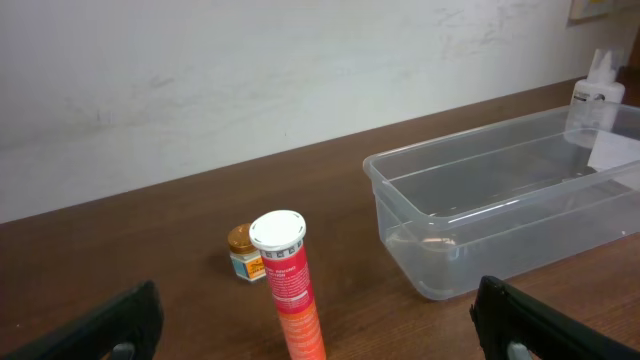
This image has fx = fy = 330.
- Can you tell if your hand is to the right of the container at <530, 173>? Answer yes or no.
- no
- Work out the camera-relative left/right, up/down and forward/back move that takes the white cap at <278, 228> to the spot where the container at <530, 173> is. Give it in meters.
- right 0.288 m, then up 0.036 m, then forward 0.222 m
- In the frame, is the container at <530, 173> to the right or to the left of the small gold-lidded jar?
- right
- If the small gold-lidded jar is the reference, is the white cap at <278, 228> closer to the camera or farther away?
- closer
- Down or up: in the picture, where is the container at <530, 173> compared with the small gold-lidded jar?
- up
